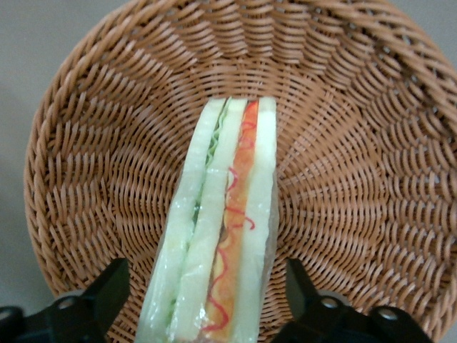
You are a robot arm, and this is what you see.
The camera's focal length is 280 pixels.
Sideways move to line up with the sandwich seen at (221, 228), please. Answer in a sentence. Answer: The left-right offset of the sandwich seen at (221, 228) with respect to the end effector is 0.8 centimetres right.
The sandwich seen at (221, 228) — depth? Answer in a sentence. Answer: The photo places the sandwich seen at (221, 228) at a depth of 13.2 centimetres.
